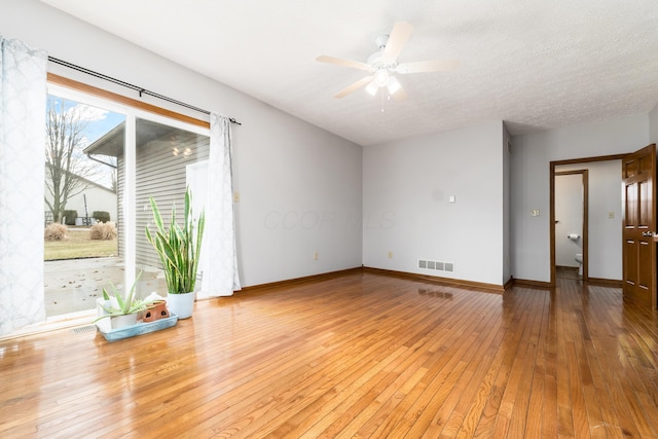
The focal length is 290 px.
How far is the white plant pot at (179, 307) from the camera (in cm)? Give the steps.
Edges: (166, 304), (194, 304)
Real size ≈ 28.6 cm
Size in pixels = 194 − 166 = 28 px
Distance from the camera = focal length × real size / size in pixels = 290 × 28.6 / 28 = 296.2 cm
